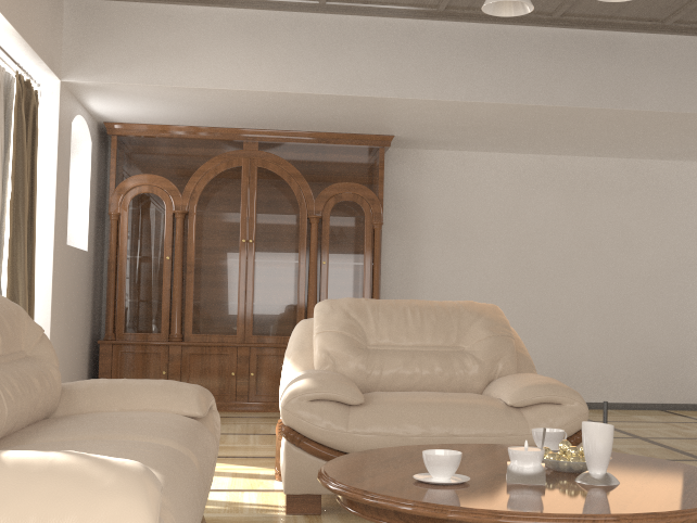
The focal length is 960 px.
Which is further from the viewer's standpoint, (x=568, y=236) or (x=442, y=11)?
(x=568, y=236)

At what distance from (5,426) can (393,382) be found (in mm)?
2161

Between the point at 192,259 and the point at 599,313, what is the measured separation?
3.68 m

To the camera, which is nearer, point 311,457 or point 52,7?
point 311,457

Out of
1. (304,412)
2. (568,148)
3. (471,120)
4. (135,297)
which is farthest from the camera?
(568,148)

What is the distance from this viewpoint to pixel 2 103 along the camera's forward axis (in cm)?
568

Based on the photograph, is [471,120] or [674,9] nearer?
[674,9]

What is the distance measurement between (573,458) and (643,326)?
21.0 feet

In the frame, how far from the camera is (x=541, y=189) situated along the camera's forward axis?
871 centimetres

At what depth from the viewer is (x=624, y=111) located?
22.3ft

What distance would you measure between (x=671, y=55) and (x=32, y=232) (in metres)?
4.52

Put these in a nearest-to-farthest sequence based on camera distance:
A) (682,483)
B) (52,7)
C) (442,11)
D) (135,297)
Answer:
(682,483), (52,7), (442,11), (135,297)

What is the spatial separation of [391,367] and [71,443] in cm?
219

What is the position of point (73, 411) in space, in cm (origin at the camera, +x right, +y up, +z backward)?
(-93, -51, -330)

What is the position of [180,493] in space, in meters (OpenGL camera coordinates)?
(-0.37, -0.52, -2.16)

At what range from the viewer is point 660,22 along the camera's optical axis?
6653 mm

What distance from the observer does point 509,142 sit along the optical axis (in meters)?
8.18

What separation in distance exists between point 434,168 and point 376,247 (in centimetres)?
112

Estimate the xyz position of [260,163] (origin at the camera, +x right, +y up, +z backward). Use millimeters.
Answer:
(-724, 806, -7926)

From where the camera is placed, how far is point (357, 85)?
657cm

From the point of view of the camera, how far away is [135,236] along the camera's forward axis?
7819mm

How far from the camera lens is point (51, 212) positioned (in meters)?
6.36

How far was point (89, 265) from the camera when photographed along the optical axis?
7.66 meters
